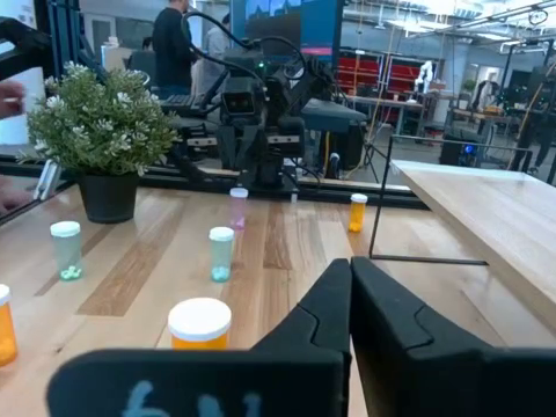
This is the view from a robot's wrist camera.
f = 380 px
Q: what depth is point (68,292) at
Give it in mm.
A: Approximately 413 mm
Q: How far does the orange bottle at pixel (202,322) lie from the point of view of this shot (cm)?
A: Approximately 27.5 cm
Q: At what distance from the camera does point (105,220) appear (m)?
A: Approximately 0.579 m
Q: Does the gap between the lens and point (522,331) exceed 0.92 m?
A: No
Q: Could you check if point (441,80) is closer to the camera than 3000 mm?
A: No
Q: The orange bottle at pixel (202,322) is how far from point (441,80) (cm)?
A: Approximately 461.9 cm
